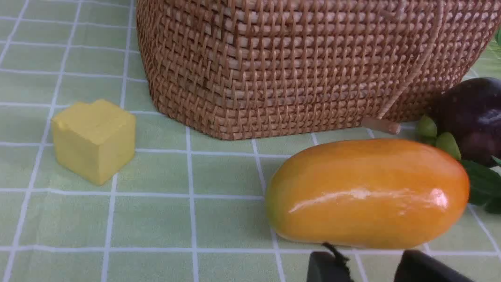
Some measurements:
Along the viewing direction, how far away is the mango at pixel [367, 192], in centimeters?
21.1

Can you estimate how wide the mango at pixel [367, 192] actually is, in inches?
2.4

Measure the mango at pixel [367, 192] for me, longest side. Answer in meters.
0.106

